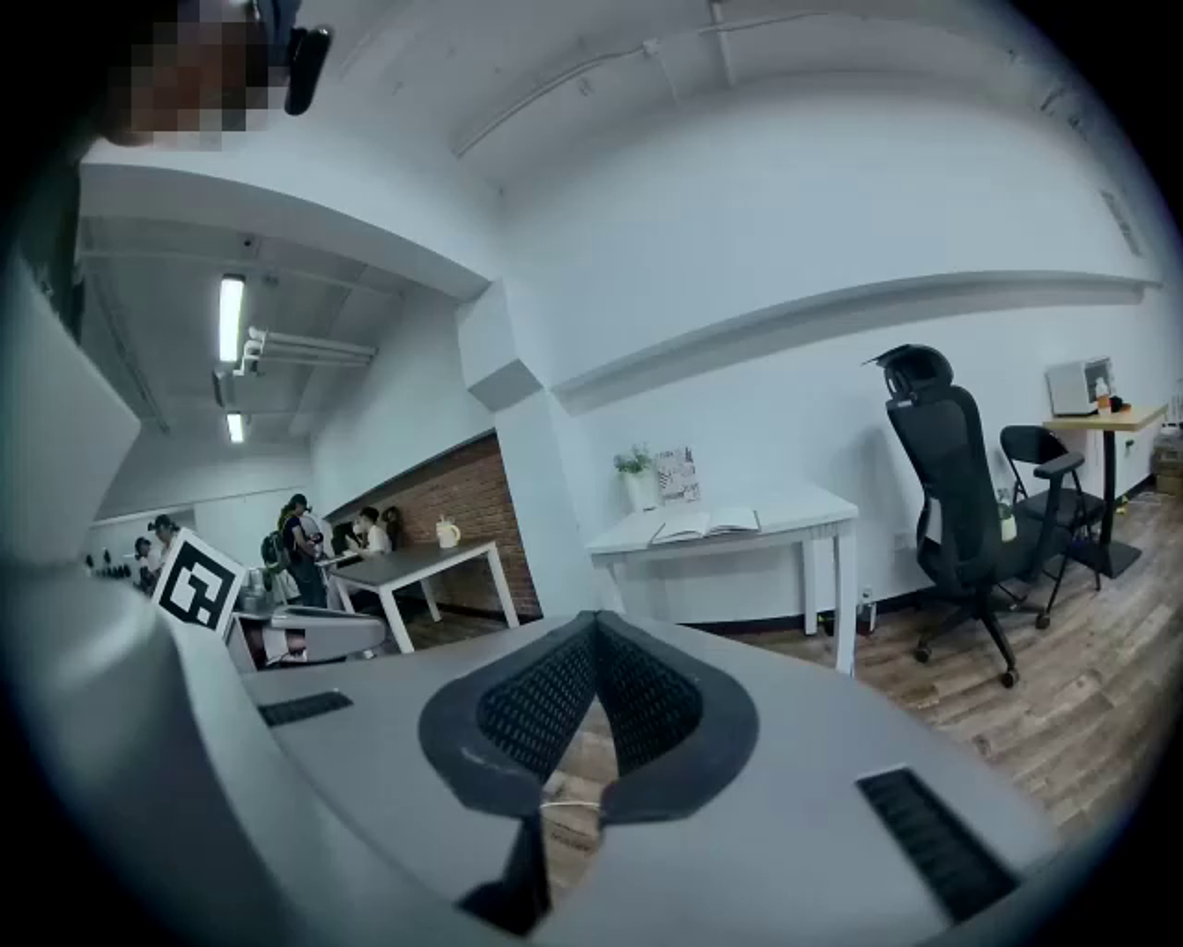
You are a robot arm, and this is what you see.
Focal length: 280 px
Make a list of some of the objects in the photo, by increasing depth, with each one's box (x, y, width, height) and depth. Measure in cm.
1. small wooden table: [586, 483, 272, 192]; 60.8 cm
2. open book: [651, 507, 109, 37]; 78.9 cm
3. potted green plant: [614, 444, 46, 68]; 130.8 cm
4. small wooden table: [331, 540, 188, 113]; 134.0 cm
5. beige kettle: [436, 518, 26, 31]; 162.3 cm

